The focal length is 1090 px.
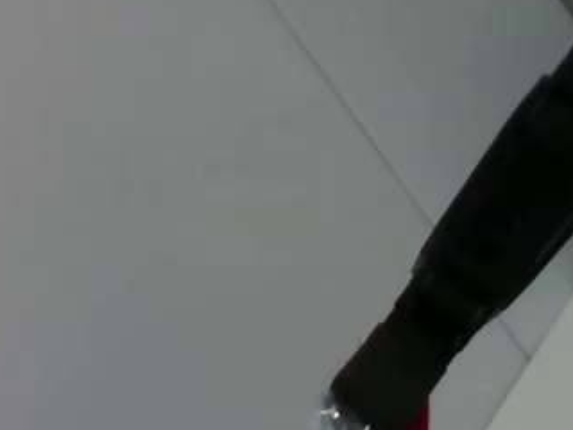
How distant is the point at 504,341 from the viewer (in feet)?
2.116

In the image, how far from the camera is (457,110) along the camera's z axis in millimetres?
674

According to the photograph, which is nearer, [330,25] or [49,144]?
[49,144]

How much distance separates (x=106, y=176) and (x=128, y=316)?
0.220ft

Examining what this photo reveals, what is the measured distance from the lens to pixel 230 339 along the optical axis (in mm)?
513

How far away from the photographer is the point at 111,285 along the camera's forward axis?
481 millimetres

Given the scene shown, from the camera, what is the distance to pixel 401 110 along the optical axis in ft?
2.108

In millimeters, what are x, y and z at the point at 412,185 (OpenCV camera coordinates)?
(71, -17, 626)

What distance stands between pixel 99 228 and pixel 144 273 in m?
0.029

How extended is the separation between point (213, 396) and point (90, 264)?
84 mm

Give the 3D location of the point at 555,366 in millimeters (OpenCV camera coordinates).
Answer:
(150, 85, 628)

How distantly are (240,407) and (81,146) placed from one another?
14.2cm

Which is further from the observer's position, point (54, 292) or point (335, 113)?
point (335, 113)

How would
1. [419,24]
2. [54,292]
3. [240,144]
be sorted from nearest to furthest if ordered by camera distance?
[54,292] → [240,144] → [419,24]

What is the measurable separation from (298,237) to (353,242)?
0.125 feet

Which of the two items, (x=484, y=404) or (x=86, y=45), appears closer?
(x=86, y=45)

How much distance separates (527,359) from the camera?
65.2 cm

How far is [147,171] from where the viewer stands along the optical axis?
0.515 m

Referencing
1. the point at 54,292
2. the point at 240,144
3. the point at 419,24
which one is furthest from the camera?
the point at 419,24

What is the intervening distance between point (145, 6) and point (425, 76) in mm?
193

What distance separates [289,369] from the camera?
530 mm

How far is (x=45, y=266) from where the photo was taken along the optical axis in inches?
18.25

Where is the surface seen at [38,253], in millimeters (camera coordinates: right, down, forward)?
(-107, 17, 464)
